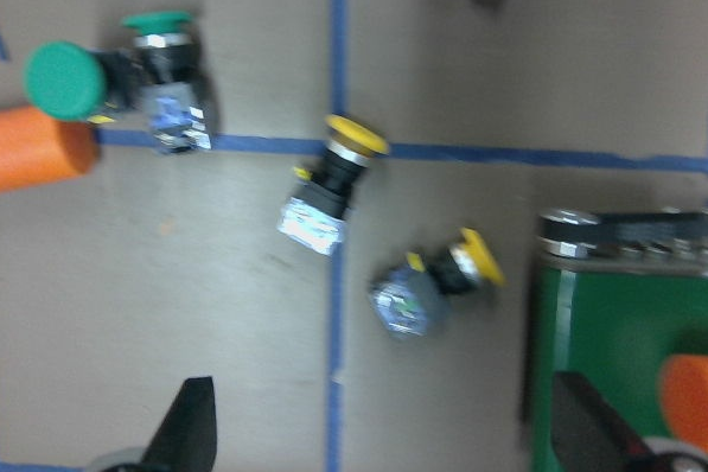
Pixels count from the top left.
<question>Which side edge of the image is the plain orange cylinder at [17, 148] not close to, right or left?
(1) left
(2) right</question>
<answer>2</answer>
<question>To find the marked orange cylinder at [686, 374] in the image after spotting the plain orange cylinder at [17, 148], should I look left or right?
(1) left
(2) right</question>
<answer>2</answer>
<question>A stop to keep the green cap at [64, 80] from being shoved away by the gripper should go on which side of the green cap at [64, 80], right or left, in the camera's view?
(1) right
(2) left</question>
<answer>2</answer>
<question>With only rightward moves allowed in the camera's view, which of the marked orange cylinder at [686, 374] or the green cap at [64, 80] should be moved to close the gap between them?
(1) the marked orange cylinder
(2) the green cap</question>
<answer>2</answer>
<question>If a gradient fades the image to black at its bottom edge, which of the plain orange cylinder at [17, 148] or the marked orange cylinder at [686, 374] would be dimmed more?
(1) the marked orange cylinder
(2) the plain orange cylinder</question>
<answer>1</answer>
